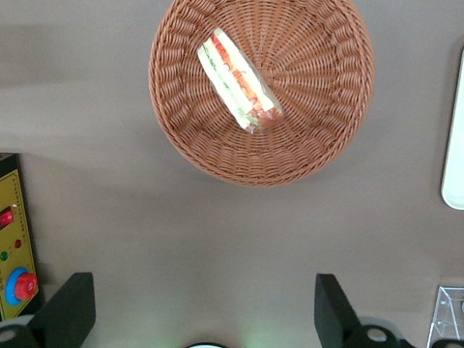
Out of the basket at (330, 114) and the sandwich, which is closer to the end effector? Reply in plain English. That's the sandwich.
